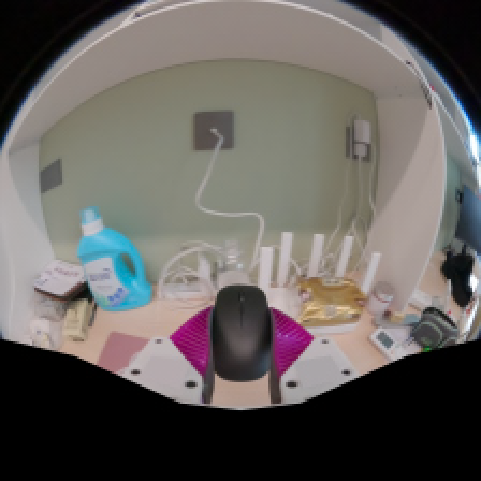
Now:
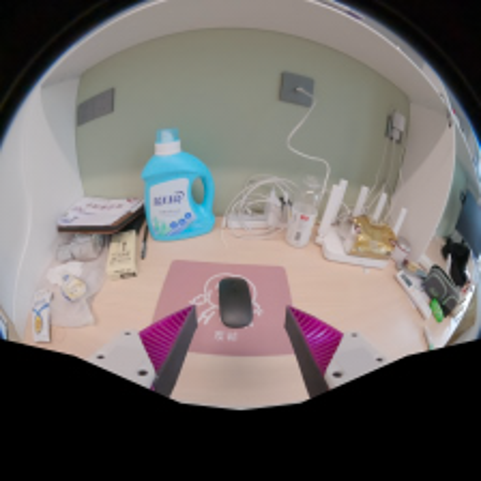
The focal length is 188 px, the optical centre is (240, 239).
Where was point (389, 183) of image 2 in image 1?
[361, 216]
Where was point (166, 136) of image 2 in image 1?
[89, 216]
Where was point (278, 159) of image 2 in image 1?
[206, 221]
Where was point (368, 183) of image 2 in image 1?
[331, 224]
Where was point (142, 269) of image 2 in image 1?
[89, 336]
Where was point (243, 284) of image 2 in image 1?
hidden
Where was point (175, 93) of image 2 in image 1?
[100, 163]
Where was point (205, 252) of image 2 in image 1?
[138, 326]
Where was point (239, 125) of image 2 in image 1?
[158, 190]
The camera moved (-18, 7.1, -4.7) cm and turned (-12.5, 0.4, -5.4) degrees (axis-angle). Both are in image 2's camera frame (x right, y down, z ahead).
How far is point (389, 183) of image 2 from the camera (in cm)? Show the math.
Same point in image 1: (361, 216)
Lens distortion: too large to triangulate
Depth ~ 50.4 cm
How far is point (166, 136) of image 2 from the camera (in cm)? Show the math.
Same point in image 1: (89, 216)
Lens distortion: too large to triangulate
Depth ~ 33.4 cm
